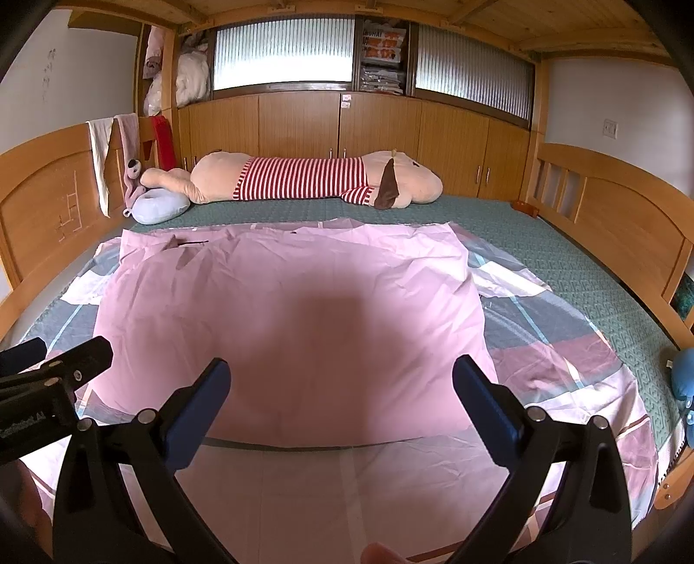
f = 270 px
i need the depth for the surface at (180, 241)
[m] Reply in plain English. The surface at (180, 241) has a depth from the camera of 0.396 meters.
i need the depth for the blue cushion at (158, 208)
[m] Reply in plain English. The blue cushion at (158, 208) has a depth from the camera of 0.798 meters.
i need the depth for the surface at (505, 329)
[m] Reply in plain English. The surface at (505, 329) has a depth from the camera of 0.431 meters.
i need the depth for the long striped plush toy at (312, 178)
[m] Reply in plain English. The long striped plush toy at (312, 178) has a depth from the camera of 0.997 meters.
i need the depth for the surface at (313, 328)
[m] Reply in plain English. The surface at (313, 328) has a depth from the camera of 0.271 meters.
i need the depth for the surface at (195, 259)
[m] Reply in plain English. The surface at (195, 259) has a depth from the camera of 0.314 meters.
